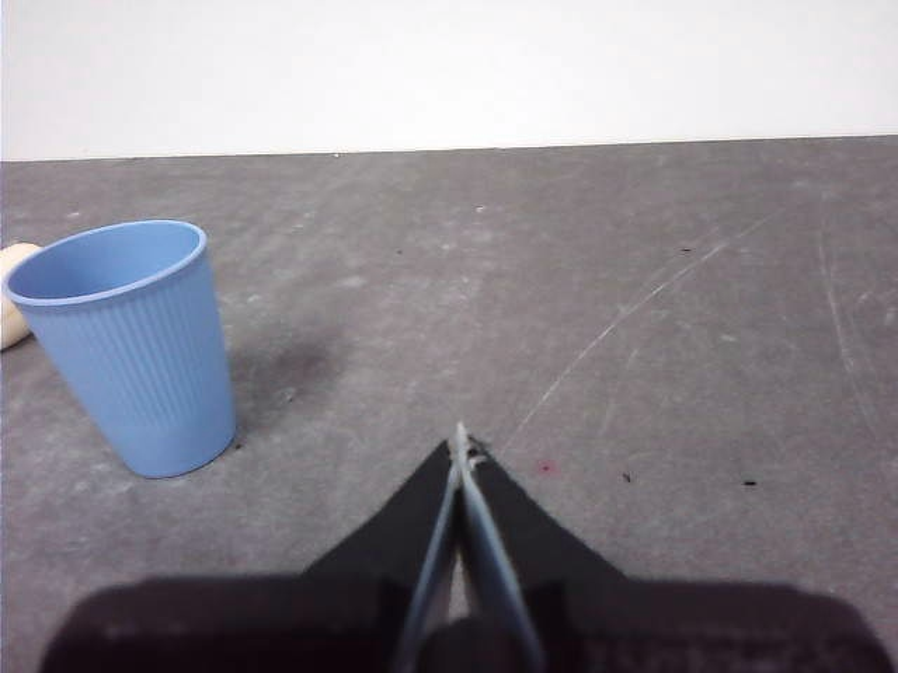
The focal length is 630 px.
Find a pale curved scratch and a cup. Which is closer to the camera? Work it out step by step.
Pale curved scratch: pixel (655, 292), depth ≈ 42.4 cm
Cup: pixel (133, 351), depth ≈ 23.4 cm
Compare the depths: 23.4 < 42.4
Closer to the camera: cup
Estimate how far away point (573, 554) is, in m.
0.073
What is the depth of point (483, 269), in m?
0.473
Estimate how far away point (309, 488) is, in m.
0.298
